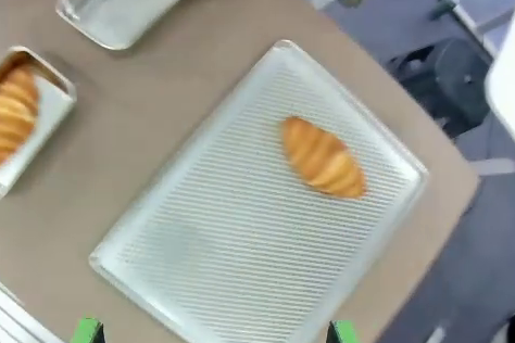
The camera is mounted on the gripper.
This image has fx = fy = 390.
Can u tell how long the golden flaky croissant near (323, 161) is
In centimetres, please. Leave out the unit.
14.3

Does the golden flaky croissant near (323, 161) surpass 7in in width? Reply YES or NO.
NO

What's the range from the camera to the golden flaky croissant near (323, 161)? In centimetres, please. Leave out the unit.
48.6

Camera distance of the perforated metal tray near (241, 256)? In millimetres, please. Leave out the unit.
522

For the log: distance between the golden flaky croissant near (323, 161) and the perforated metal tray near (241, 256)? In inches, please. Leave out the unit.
6.5

